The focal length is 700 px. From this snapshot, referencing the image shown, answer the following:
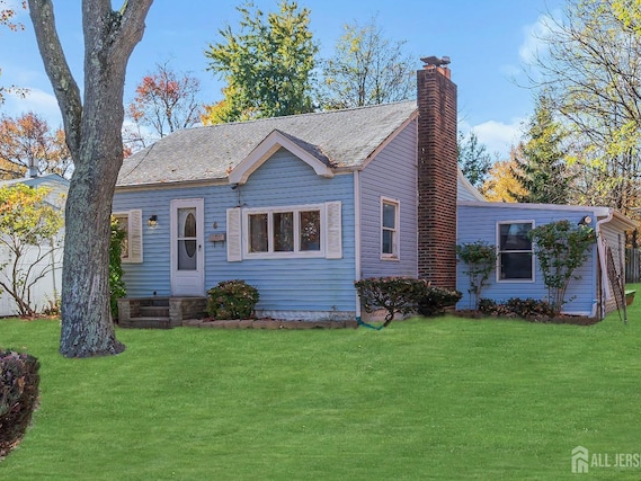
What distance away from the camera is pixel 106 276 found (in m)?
12.3

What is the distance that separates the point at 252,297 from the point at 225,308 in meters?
0.61

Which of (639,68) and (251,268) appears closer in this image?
(251,268)

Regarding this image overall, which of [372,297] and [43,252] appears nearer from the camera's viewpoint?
[372,297]

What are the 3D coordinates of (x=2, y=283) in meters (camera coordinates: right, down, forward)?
(-8.07, 1.09, 17.89)

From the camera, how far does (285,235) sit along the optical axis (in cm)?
1507

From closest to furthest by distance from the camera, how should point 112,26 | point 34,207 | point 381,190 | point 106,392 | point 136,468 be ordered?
point 136,468, point 106,392, point 112,26, point 381,190, point 34,207

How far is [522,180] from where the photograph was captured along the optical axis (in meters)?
33.5

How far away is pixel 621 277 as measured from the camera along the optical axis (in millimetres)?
20086

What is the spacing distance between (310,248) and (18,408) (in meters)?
8.41

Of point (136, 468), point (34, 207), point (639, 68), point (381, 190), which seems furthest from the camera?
point (639, 68)

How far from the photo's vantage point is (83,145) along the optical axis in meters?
12.3

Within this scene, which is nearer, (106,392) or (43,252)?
(106,392)

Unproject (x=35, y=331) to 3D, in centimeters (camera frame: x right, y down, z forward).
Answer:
(-582, 186, 1436)

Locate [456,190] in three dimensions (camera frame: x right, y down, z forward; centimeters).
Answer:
(353, -128, 1806)

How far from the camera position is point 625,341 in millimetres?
12217

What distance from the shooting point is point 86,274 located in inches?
473

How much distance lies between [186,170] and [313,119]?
355cm

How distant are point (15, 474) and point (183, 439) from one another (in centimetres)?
154

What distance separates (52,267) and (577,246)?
1346 centimetres

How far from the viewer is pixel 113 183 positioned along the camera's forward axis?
40.8ft

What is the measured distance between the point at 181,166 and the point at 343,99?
707 inches

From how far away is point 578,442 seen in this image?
6.33 metres
